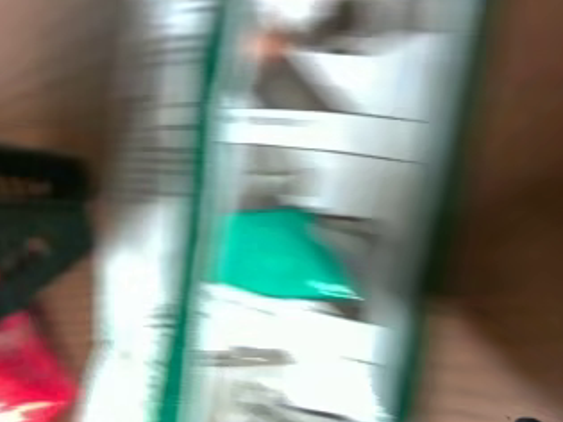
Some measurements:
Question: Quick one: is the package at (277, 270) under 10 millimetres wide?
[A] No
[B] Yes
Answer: A

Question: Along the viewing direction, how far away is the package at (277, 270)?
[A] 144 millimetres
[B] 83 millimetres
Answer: A

